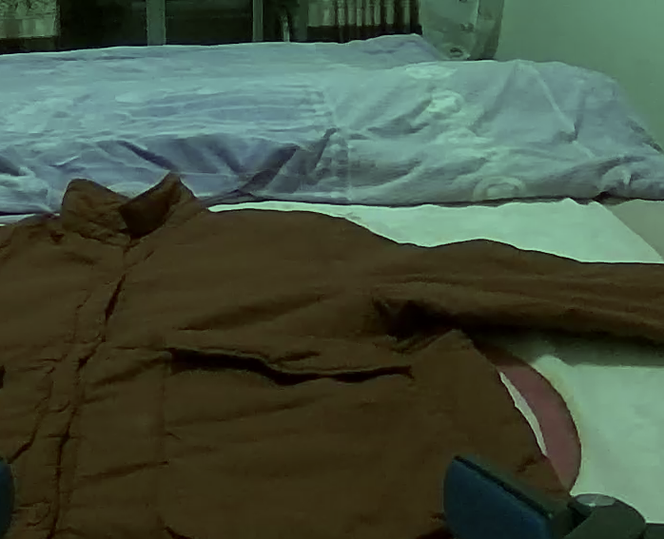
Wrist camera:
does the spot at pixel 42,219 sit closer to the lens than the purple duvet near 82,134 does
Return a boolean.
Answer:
true
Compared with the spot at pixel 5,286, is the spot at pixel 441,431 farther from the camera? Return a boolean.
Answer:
false
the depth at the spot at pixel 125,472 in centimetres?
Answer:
39.5cm.
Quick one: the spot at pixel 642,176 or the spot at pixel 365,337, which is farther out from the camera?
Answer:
The spot at pixel 642,176 is further.
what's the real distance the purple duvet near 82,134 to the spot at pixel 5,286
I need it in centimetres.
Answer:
~37.2cm
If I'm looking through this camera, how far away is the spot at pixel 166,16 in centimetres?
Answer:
Approximately 371.2cm.
